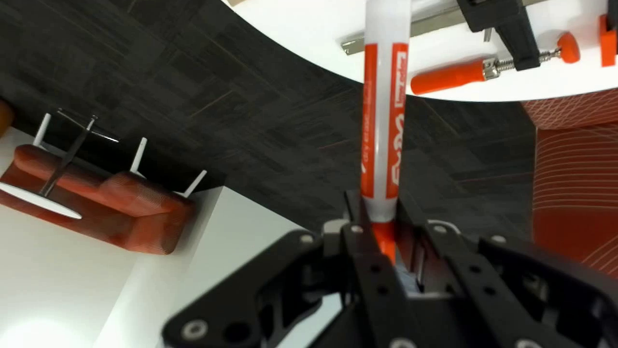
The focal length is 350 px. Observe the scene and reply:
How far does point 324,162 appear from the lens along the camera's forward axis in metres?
2.638

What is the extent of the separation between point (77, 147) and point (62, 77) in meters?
1.220

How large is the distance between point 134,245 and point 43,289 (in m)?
1.020

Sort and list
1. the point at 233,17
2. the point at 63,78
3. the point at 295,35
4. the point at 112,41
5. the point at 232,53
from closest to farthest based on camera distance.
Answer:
the point at 295,35
the point at 233,17
the point at 232,53
the point at 112,41
the point at 63,78

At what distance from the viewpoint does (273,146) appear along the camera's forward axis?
2.621m

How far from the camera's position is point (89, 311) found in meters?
4.103

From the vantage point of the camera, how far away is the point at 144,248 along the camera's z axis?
3.867 meters

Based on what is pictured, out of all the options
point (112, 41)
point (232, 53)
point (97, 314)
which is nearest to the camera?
point (232, 53)

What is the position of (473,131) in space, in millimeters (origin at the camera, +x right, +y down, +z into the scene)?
(811, -219, 1775)

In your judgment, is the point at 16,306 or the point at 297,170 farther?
the point at 16,306

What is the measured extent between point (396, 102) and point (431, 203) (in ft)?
9.070

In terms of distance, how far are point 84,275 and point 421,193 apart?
3888mm

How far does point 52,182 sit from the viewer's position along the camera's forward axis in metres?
3.542

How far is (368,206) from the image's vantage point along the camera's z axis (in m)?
0.157

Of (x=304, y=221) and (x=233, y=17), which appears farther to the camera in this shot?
(x=304, y=221)

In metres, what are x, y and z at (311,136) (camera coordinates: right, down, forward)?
(-0.001, -0.255, 2.319)

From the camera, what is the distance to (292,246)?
0.380ft

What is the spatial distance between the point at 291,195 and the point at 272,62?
6.446ft

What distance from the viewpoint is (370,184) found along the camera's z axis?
15.5 centimetres

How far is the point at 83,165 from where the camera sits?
13.925 ft

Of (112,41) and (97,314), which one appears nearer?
(112,41)

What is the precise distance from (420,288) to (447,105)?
1665mm

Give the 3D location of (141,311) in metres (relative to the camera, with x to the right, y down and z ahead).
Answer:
(-1.805, 1.439, 3.753)
